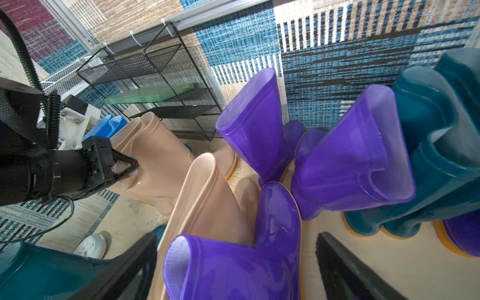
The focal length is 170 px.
<question>How far should I advance the hand so its fingertips are level with the beige boot at <152, 185>? Roughly is fine. Don't use digits.</question>
<answer>Nine inches</answer>
<question>How far should I advance the hand so its fingertips are level with the purple boot at <249, 125>? Roughly is fine. Don't use digits.</question>
<answer>Nine inches</answer>
<question>What is the lateral distance, with direction, from the gripper tips to the beige boot at <152, 185>? Roughly is fine. Don't use digits.</question>
<answer>Eight inches to the left</answer>
<question>With respect to the gripper, is the purple boot at <249, 125> located on the left or on the right?</question>
<answer>Right</answer>
